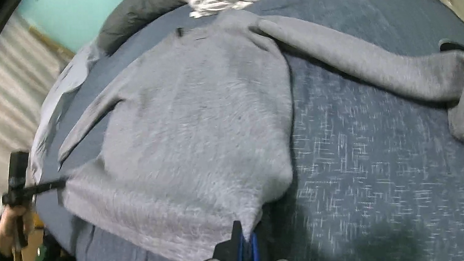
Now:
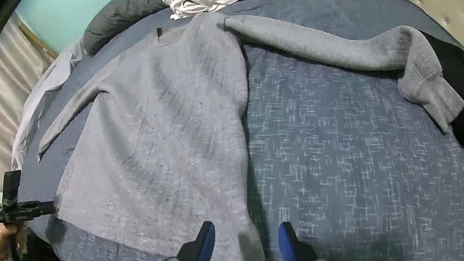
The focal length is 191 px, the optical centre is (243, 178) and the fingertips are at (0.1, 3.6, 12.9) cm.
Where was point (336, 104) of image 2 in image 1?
[389, 144]
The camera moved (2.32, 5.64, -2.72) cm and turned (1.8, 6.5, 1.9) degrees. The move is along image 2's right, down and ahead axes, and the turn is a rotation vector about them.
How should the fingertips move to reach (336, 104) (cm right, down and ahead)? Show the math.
Match in image 1: (389, 144)
Lens distortion: too large to triangulate
Depth ≈ 20.6 cm
Right of the camera ≈ 11.6 cm
Down from the camera ≈ -9.4 cm
From the fingertips = (right, down, depth) - fingertips = (11.6, -9.4, 20.6) - (0.1, 3.6, 12.9) = (11.5, -13.0, 7.7) cm
Is that point where the fingertips would close? no
